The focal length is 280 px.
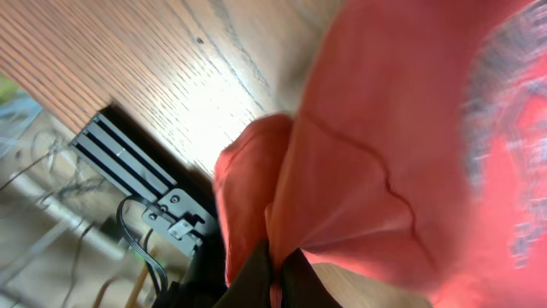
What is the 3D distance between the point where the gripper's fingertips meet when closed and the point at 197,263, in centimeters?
24.1

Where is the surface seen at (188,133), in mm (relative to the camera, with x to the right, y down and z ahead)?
(-93, -22, 296)

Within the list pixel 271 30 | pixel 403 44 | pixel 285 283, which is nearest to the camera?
pixel 285 283

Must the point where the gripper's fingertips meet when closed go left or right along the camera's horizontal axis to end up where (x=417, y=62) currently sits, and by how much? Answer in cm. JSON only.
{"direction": "right", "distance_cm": 11.5}

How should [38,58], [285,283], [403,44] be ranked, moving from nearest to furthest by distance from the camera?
[285,283]
[403,44]
[38,58]

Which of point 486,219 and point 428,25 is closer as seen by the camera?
point 428,25

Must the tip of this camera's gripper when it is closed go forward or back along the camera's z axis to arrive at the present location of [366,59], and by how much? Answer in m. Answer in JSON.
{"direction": "forward", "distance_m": 0.121}

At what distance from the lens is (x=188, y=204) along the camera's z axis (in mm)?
300

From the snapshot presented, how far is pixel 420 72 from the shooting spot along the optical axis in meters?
0.225

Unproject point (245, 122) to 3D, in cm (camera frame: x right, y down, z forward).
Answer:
(-3.1, -3.3, 28.7)

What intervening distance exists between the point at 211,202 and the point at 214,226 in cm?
2.8

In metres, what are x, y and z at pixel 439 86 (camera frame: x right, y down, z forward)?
(0.138, -0.057, 0.231)

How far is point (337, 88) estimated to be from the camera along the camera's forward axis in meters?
0.214

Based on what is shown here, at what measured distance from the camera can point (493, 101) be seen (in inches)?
9.61

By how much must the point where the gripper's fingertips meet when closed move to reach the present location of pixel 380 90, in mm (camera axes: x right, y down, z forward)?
(84, -85, 125)

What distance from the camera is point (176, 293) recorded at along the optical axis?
28.0cm

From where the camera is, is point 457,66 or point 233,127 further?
point 233,127

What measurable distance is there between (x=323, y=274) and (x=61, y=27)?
0.404m

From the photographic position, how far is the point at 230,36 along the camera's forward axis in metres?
0.251

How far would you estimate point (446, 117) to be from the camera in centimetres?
23.9

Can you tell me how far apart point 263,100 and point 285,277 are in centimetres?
22.6

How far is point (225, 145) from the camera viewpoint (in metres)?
0.298

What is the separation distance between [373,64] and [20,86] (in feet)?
1.132

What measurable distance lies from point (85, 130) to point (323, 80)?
242 mm

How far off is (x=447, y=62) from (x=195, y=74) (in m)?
0.223

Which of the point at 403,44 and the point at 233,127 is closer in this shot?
the point at 403,44

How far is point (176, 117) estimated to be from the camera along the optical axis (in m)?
0.289
